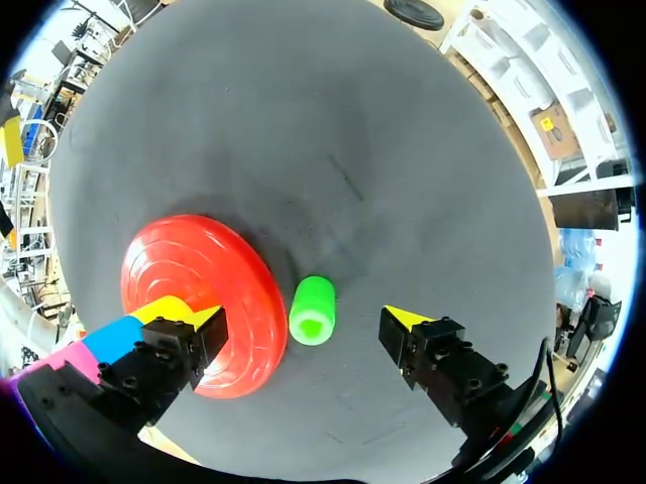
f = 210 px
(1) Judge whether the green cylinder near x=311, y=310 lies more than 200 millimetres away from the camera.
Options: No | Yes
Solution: No
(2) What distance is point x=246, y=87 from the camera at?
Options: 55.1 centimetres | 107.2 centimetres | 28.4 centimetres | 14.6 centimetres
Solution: 14.6 centimetres
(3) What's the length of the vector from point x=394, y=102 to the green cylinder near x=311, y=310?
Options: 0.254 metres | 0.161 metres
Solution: 0.161 metres
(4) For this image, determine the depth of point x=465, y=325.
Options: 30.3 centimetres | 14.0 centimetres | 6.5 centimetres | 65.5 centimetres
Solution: 14.0 centimetres
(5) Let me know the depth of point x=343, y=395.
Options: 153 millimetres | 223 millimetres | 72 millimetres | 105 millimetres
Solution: 153 millimetres
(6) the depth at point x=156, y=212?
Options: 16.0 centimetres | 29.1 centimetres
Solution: 16.0 centimetres
